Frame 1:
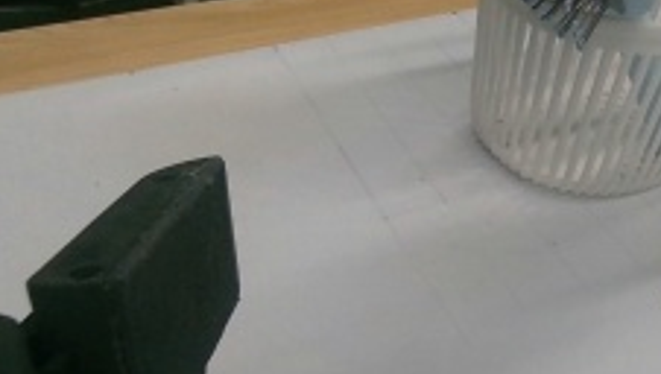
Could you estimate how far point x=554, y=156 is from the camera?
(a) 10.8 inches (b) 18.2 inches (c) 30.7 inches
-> a
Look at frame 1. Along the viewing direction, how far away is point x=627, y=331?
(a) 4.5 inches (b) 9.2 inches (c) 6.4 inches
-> b
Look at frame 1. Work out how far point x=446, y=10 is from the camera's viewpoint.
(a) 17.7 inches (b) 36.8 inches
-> a
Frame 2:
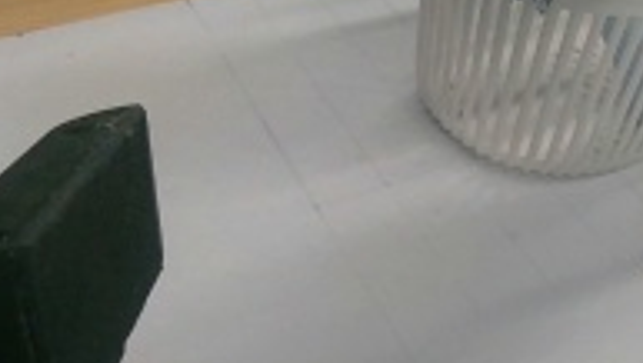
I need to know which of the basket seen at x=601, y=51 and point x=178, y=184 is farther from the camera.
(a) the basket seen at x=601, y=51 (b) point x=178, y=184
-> b
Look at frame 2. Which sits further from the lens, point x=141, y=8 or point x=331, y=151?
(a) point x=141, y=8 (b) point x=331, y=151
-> a
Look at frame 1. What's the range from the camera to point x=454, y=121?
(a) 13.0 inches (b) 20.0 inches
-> a
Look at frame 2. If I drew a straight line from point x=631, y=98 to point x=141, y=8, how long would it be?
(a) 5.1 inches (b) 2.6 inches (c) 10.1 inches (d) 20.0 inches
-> c
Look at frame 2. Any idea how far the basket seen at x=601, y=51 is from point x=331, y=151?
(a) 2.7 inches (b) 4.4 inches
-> b
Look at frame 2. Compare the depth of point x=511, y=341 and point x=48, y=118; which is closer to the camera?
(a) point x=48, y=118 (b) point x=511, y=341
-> b
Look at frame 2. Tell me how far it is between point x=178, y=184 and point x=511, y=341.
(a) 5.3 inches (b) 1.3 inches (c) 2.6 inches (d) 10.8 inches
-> a
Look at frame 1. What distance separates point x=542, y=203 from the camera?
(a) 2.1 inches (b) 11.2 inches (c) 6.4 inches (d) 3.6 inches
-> b
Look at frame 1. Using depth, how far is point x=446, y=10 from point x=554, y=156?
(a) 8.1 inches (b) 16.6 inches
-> a
